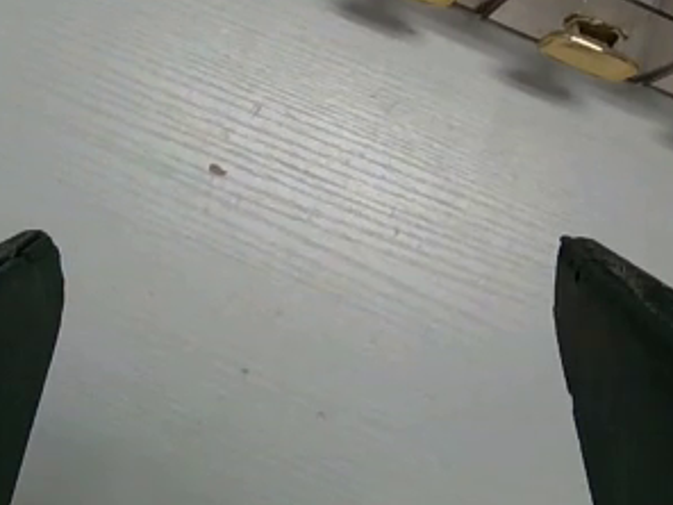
<question>What depth does the camera see pixel x=396, y=503 at?</question>
<answer>36.4 cm.</answer>
<question>Quick one: depth of pixel x=471, y=333?</question>
<answer>37.3 cm.</answer>
<question>how far pixel x=237, y=437 from pixel x=80, y=260</question>
<answer>9.1 cm.</answer>
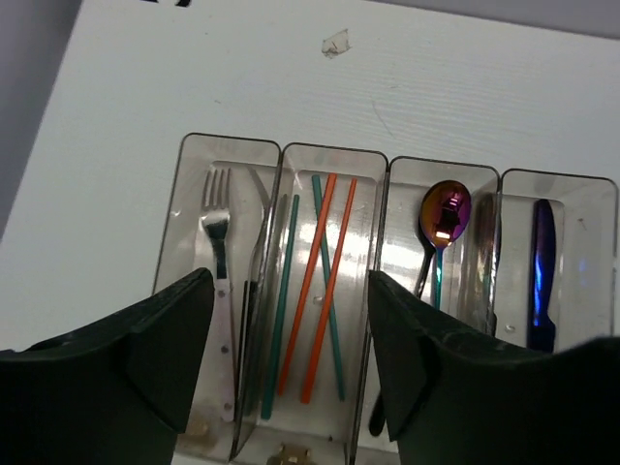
<question>What depth does the camera see pixel x=388, y=57 at?</question>
<answer>34.7 cm.</answer>
<question>Quick one: depth of pixel x=284, y=447?</question>
<answer>28.0 cm.</answer>
<question>how far pixel x=307, y=449 from pixel x=284, y=447</question>
<answer>1.7 cm.</answer>
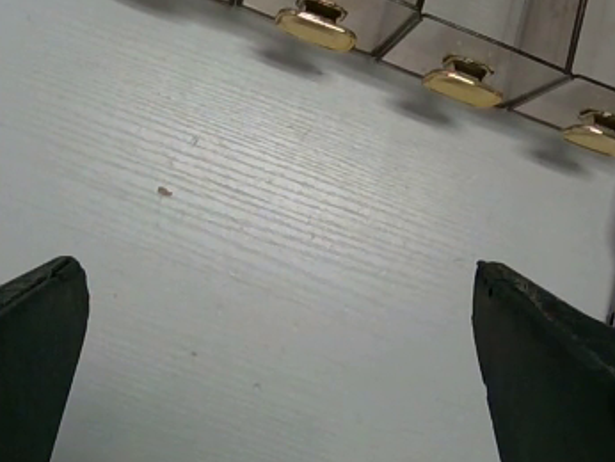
<question>What depth does the camera see pixel x=287, y=272 at?</question>
<answer>35.2 cm.</answer>
<question>Quick one: depth of pixel x=306, y=352?</question>
<answer>35.1 cm.</answer>
<question>how far pixel x=377, y=57 from pixel x=306, y=352</question>
<answer>15.6 cm.</answer>
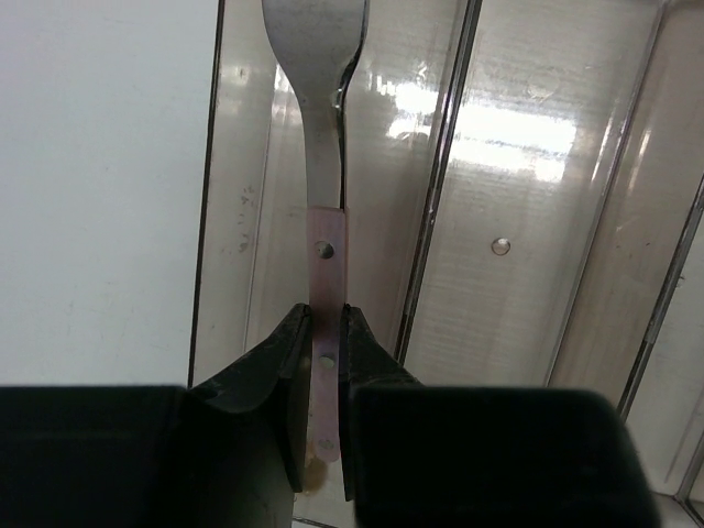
<question>What depth does the camera see pixel x=91, y=109 at?</question>
<answer>21.2 cm.</answer>
<question>Quick one: depth of pixel x=567, y=350?</question>
<answer>20.6 cm.</answer>
<question>how far pixel x=361, y=163 from pixel x=597, y=326</question>
<answer>13.4 cm.</answer>
